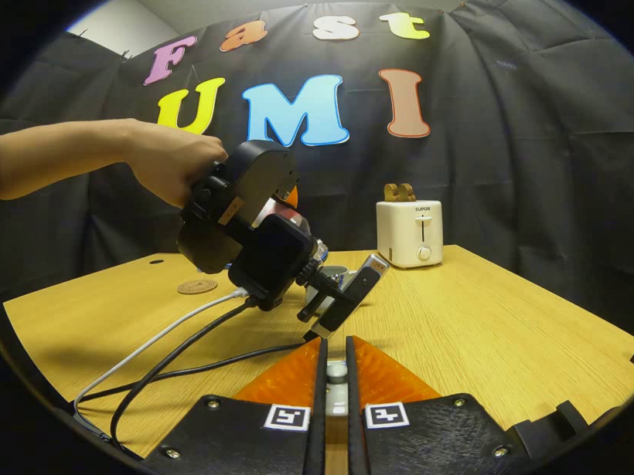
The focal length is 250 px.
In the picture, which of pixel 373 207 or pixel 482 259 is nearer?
pixel 482 259

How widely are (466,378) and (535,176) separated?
0.672m

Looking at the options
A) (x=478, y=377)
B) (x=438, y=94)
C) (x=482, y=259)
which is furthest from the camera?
(x=438, y=94)

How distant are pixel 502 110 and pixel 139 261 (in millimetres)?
1443

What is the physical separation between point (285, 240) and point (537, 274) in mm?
735

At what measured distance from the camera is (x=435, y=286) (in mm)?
410

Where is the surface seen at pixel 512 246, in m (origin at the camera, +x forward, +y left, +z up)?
(0.581, -0.591, -0.036)

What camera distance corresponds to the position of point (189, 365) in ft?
0.723

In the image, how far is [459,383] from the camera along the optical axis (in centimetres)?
16.1

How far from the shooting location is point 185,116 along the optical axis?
0.732 meters

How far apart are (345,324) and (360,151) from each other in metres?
0.593

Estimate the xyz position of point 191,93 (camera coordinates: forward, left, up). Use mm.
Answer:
(724, 509, 633)

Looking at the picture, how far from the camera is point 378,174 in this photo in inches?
28.41

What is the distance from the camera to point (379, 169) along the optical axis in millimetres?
718

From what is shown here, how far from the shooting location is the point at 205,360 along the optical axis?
0.236 metres

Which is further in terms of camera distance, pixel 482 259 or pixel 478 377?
pixel 482 259

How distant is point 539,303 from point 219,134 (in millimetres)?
986

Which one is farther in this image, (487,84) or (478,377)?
(487,84)

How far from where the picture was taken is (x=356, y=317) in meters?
0.337

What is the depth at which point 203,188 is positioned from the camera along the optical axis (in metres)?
0.161

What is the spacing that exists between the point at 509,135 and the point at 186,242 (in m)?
0.864

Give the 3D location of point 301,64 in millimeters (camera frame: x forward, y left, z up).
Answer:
(682, 71, 703)

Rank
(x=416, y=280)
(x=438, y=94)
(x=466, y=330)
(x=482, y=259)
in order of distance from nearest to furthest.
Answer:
1. (x=466, y=330)
2. (x=416, y=280)
3. (x=482, y=259)
4. (x=438, y=94)
